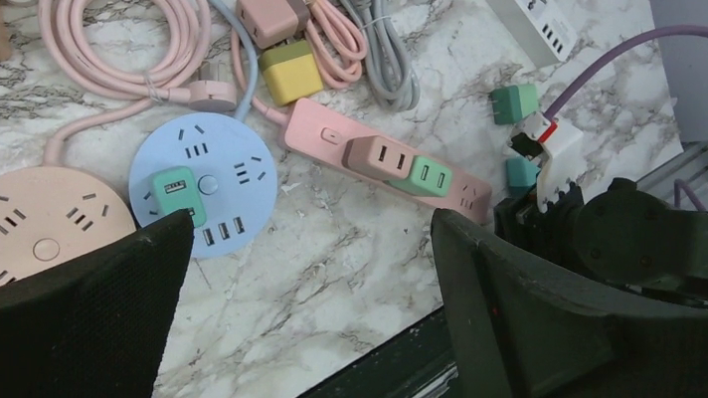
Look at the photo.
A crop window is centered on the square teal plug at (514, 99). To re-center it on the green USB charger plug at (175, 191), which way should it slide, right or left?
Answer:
left
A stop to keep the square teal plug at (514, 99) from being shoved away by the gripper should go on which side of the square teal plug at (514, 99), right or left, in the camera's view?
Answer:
right
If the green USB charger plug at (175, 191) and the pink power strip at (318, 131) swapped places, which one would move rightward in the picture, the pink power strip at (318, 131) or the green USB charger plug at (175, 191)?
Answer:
the green USB charger plug
